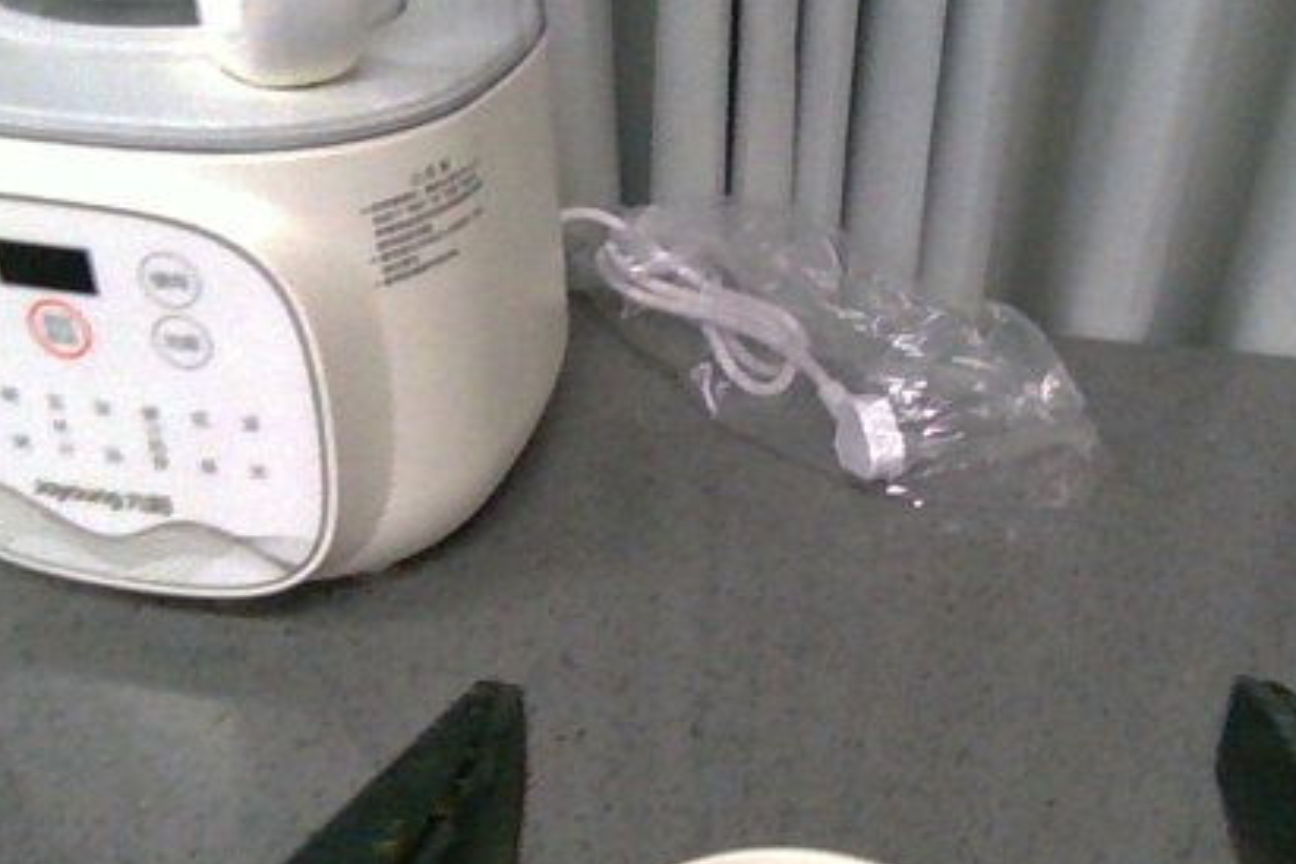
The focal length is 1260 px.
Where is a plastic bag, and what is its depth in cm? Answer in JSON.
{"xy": [985, 402], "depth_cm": 50.4}
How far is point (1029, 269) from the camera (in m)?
0.657
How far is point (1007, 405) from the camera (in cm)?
50.5
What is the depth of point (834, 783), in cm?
37.9
